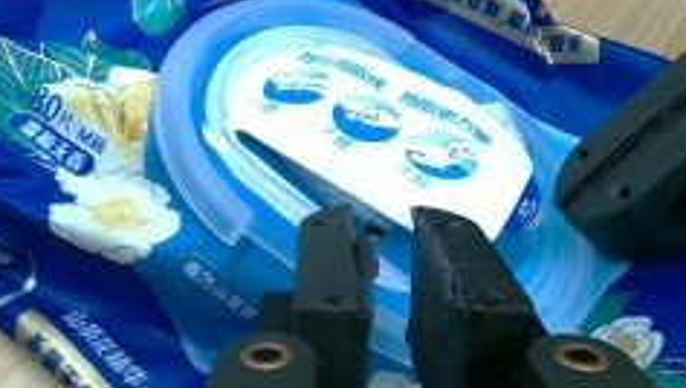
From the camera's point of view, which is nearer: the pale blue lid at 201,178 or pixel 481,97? the pale blue lid at 201,178
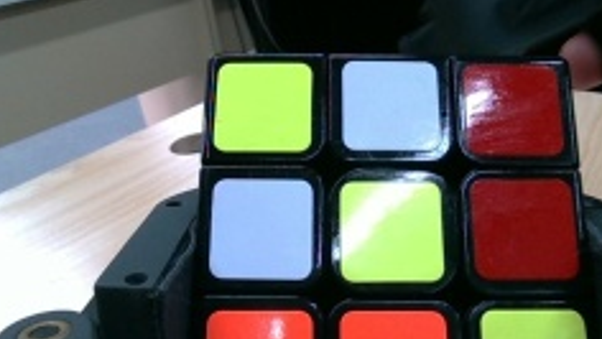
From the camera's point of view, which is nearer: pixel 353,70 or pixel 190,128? pixel 353,70
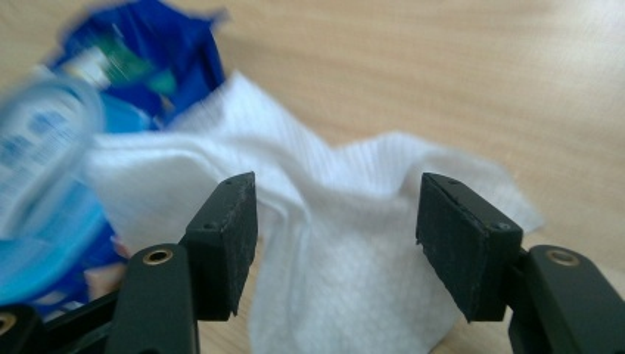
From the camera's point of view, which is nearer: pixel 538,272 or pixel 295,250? pixel 538,272
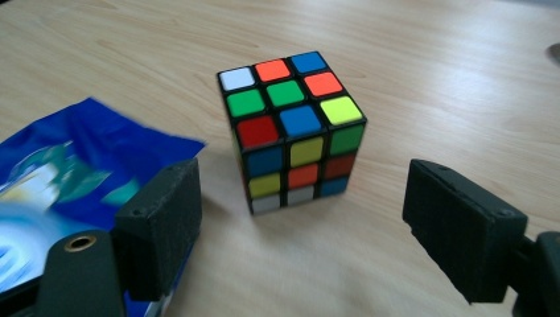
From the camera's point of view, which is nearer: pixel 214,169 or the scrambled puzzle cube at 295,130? the scrambled puzzle cube at 295,130
